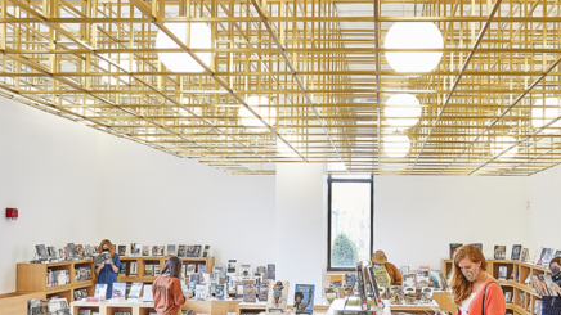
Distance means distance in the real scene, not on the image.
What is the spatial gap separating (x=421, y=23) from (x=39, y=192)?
32.1 feet

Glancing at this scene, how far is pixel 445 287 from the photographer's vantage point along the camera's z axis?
33.2 ft

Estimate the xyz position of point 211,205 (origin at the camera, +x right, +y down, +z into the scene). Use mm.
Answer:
(-1579, 1180, 14221)

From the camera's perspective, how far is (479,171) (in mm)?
12908

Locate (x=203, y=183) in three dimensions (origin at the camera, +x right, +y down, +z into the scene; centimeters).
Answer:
(-176, 66, 1429)

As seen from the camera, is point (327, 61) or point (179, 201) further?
point (179, 201)

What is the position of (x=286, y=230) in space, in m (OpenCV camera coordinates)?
(0.15, 1.44, 11.28)

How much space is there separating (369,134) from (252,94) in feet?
8.76

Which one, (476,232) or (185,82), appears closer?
(185,82)

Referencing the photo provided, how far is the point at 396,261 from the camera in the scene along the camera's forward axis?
13.6m

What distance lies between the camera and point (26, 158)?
36.8ft

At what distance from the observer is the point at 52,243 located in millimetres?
11860

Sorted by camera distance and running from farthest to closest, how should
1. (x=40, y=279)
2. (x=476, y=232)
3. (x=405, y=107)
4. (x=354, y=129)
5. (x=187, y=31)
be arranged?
(x=476, y=232) > (x=40, y=279) > (x=354, y=129) > (x=405, y=107) > (x=187, y=31)

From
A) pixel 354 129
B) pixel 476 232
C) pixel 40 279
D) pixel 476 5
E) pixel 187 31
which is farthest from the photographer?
pixel 476 232

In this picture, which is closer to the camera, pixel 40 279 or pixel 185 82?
pixel 185 82

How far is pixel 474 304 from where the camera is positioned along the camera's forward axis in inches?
171

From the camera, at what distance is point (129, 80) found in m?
5.79

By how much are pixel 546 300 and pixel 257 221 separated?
24.0ft

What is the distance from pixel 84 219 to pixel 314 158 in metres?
5.72

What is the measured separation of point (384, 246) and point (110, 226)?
21.2ft

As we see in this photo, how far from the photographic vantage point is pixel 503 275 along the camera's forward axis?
1202cm

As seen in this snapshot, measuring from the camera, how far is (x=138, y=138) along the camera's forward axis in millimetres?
8471

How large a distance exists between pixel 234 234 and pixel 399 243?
3.97 meters
